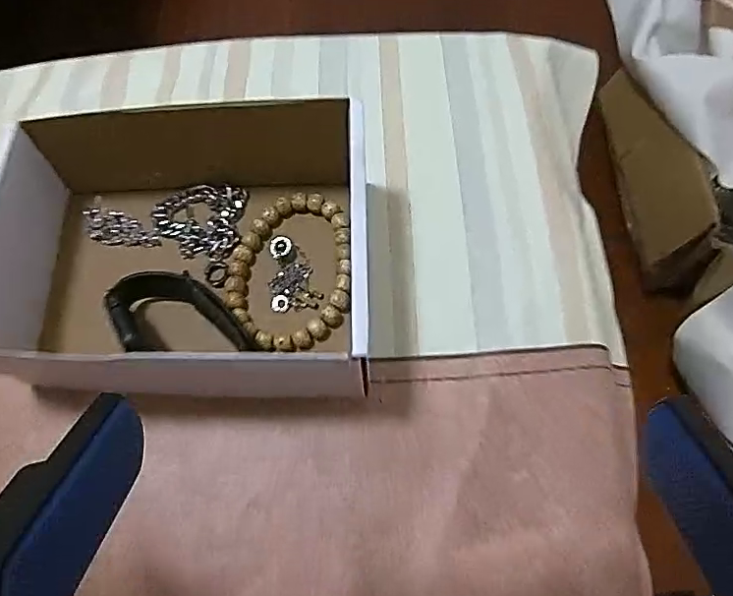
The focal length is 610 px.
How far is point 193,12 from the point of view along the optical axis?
992 millimetres

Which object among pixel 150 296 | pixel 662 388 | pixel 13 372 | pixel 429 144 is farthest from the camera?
pixel 662 388

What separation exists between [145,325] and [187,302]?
0.081 feet

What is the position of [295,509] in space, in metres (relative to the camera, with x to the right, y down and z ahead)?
(-0.033, 0.097, 0.264)

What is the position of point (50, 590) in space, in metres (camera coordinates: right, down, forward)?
(-0.048, 0.046, 0.076)

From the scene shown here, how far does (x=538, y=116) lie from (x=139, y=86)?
254 millimetres

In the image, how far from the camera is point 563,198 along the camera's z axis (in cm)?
32.1

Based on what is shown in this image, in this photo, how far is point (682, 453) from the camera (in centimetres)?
9.4

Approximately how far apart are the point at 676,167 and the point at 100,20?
40.35 inches

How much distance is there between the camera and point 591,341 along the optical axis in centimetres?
29.0

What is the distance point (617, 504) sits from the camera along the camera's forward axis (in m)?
0.260

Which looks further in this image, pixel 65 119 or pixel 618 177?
pixel 618 177

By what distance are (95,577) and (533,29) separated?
1022 mm

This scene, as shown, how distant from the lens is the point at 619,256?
0.787 m

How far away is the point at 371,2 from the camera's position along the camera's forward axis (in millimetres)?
990

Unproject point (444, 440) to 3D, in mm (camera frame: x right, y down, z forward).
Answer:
(36, 66, 274)

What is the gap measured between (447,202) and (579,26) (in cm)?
84.4

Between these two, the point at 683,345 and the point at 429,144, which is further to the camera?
the point at 683,345

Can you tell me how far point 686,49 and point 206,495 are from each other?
781 millimetres

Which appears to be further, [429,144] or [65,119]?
[429,144]

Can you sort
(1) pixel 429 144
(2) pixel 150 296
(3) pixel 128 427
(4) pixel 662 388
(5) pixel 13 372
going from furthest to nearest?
1. (4) pixel 662 388
2. (1) pixel 429 144
3. (2) pixel 150 296
4. (5) pixel 13 372
5. (3) pixel 128 427

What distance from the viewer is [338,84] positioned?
1.157 ft

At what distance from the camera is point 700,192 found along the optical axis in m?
0.602
